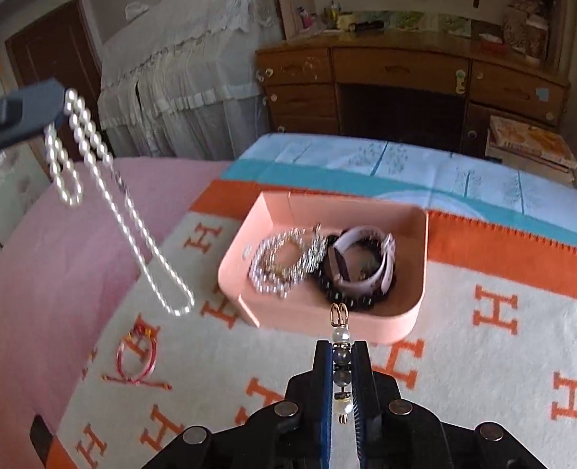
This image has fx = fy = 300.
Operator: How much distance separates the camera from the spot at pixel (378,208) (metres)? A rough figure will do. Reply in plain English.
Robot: Maybe 0.28 m.
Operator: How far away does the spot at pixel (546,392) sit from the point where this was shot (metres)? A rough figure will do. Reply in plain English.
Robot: About 0.14 m.
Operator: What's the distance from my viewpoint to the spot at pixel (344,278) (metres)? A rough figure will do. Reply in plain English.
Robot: Looks like 0.25 m.
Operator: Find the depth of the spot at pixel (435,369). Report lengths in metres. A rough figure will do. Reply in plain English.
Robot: Its depth is about 0.19 m.
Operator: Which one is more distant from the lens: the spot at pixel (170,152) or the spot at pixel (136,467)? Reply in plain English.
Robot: It's the spot at pixel (170,152).
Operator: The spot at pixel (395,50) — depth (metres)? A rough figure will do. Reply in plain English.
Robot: The camera is 0.83 m from the spot at pixel (395,50).
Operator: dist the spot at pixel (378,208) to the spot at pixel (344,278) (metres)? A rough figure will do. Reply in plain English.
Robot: Looks like 0.08 m.
